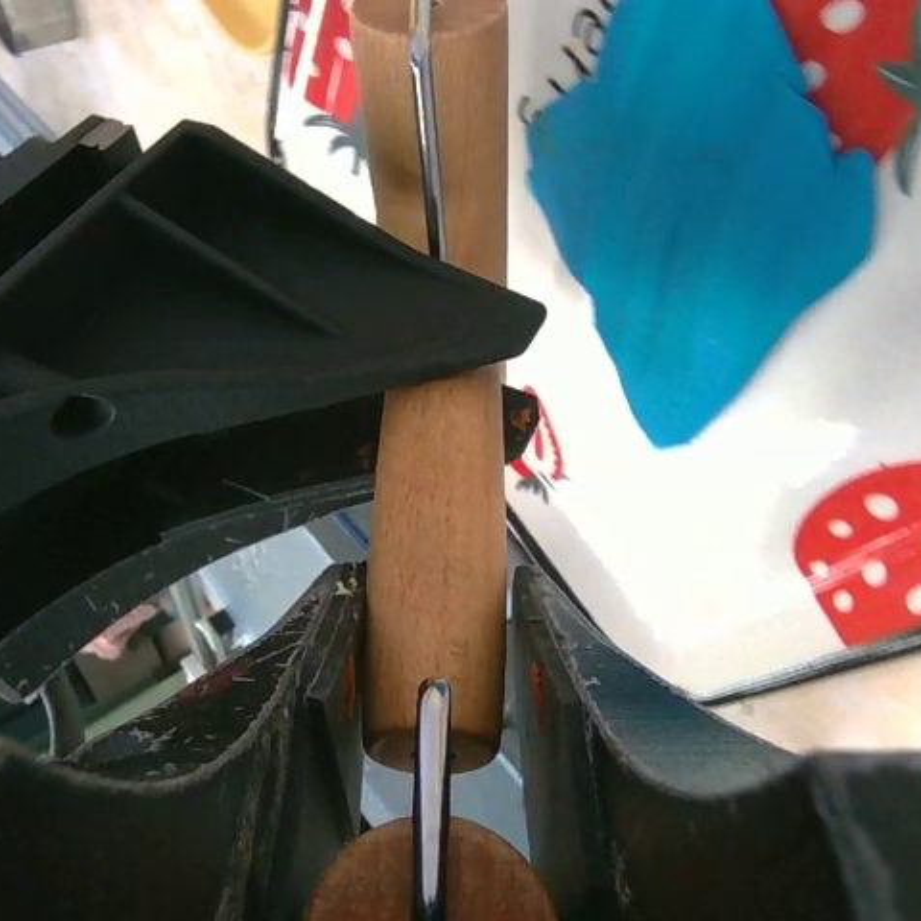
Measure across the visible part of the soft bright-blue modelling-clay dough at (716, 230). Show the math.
True size ≈ 7.9 cm
Edge pixels: (603, 57), (782, 332)
Apparent size = sqrt((782 - 603)^2 + (332 - 57)^2) = 328 px
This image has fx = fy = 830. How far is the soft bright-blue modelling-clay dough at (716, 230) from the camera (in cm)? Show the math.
Distance = focal length * true size / apparent size = 830 * 7.9 / 328 = 20.0 cm
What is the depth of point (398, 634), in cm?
12.8
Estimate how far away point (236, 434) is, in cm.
17.8
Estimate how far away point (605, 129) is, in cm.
20.9
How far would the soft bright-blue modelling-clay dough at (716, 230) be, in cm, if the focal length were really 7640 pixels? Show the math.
Distance = focal length * true size / apparent size = 7640 * 7.9 / 328 = 184.0 cm
